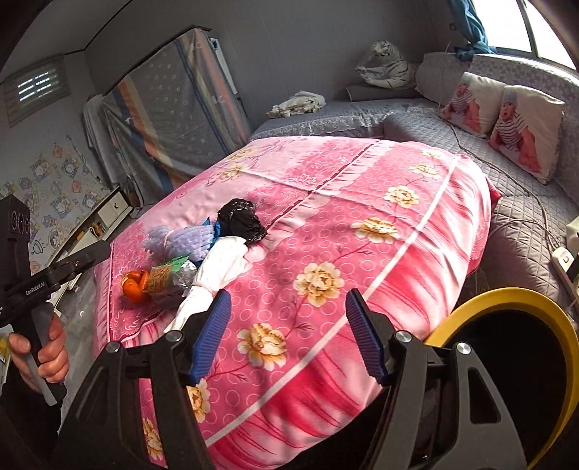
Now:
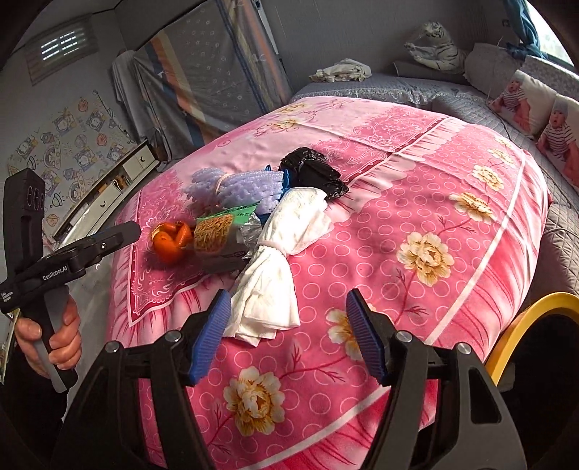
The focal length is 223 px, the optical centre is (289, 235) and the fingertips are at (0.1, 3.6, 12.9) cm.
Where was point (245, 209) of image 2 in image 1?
[181, 259]
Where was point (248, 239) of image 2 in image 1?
[186, 281]
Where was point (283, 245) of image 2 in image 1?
[208, 284]
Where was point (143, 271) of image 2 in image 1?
[118, 311]
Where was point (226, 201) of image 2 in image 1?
[171, 253]
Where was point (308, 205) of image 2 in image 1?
[228, 251]
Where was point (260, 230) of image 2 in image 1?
[195, 273]
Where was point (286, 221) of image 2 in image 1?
[211, 265]
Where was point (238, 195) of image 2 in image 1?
[178, 248]
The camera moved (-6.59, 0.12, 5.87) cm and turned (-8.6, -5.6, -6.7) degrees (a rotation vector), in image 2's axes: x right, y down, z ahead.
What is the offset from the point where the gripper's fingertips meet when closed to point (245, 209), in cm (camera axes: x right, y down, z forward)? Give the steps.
In image 1: (181, 259)
Lens distortion: too large to triangulate
Depth ≈ 19.9 cm
Right of the camera = (x − centre x) × depth / focal length = (245 − 289) × 19.9 / 223 = -3.9 cm
Down from the camera = (y − centre y) × depth / focal length = (209 − 235) × 19.9 / 223 = -2.3 cm
From the fingertips = (right, down, depth) − fingertips = (-3.9, -2.3, 19.9) − (0.1, 3.6, 12.9) = (-4.0, -5.9, 7.0) cm
If I closed now, would that point be between the fingertips? no
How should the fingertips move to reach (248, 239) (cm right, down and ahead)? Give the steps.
In image 1: (186, 281)
Lens distortion: too large to triangulate
Depth ≈ 17.9 cm
Right of the camera = (x − centre x) × depth / focal length = (248 − 289) × 17.9 / 223 = -3.3 cm
Down from the camera = (y − centre y) × depth / focal length = (239 − 235) × 17.9 / 223 = 0.3 cm
From the fingertips = (right, down, depth) − fingertips = (-3.3, 0.3, 17.9) − (0.1, 3.6, 12.9) = (-3.4, -3.3, 5.0) cm
If I closed now, would that point be between the fingertips? no
